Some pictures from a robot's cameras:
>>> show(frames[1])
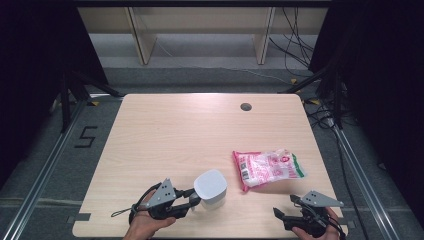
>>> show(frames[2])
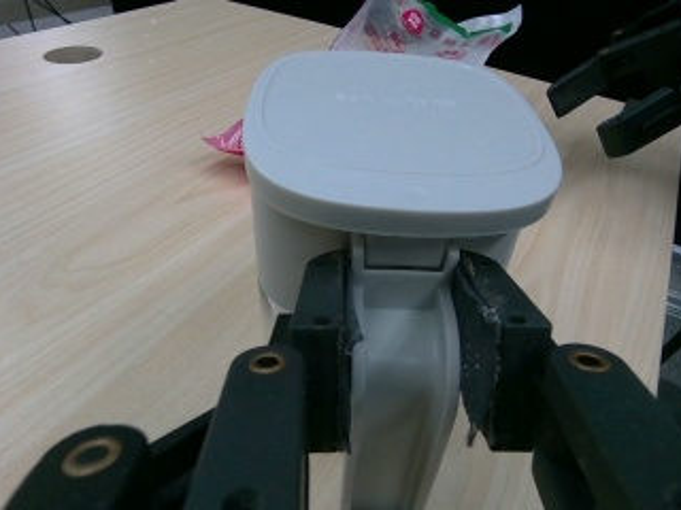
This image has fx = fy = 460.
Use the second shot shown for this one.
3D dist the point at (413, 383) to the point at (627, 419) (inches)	1.5
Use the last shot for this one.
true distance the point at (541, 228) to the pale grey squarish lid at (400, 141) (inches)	8.5
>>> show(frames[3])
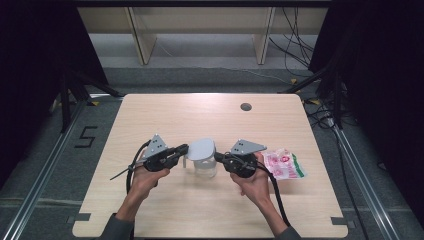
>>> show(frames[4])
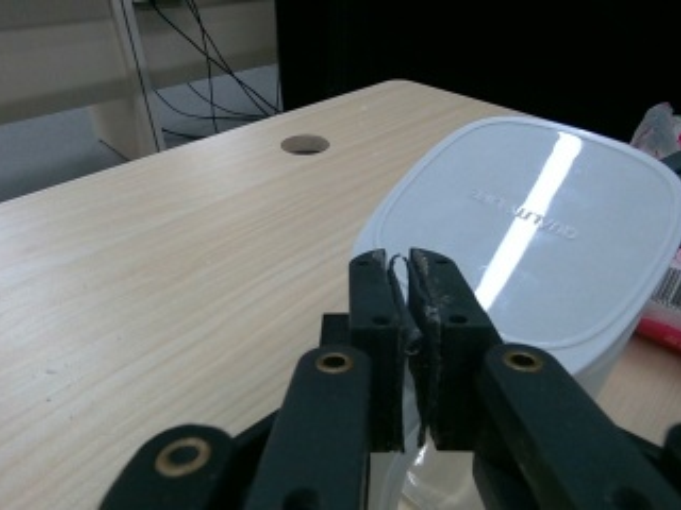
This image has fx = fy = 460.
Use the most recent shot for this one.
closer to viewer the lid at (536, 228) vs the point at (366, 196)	lid at (536, 228)
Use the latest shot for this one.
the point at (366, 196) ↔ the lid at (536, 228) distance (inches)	11.7
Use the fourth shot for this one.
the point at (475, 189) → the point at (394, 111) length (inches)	18.0
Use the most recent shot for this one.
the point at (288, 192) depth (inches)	18.3
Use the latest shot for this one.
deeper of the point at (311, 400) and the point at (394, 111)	point at (394, 111)
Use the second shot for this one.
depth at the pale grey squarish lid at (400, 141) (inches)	3.7
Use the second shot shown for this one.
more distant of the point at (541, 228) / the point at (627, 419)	point at (541, 228)
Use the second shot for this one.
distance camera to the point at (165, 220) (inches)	10.4
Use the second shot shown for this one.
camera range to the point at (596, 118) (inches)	16.2
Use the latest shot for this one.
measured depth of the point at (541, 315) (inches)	3.9
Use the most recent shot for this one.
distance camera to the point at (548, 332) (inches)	3.8
